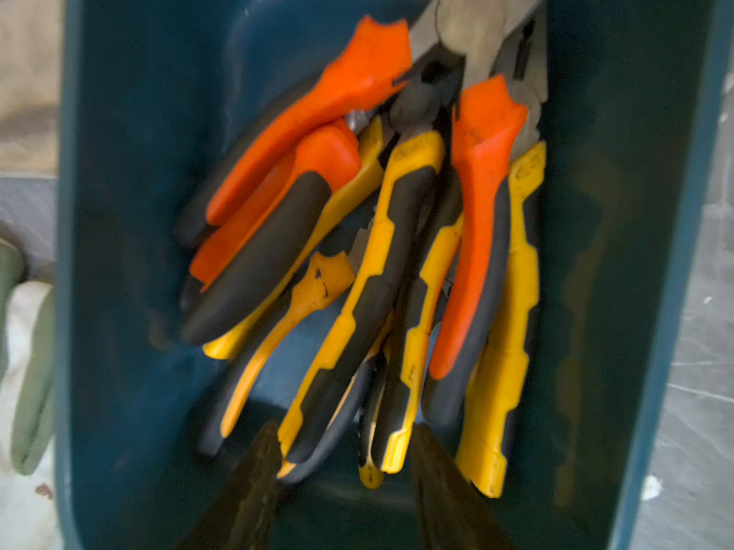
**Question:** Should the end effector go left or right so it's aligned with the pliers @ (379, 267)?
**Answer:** Easy: right.

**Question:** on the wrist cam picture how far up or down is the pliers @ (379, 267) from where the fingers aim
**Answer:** Moving 4.1 centimeters up aligns it.

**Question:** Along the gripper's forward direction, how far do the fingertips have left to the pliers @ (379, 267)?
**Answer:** Still 2.9 centimeters.

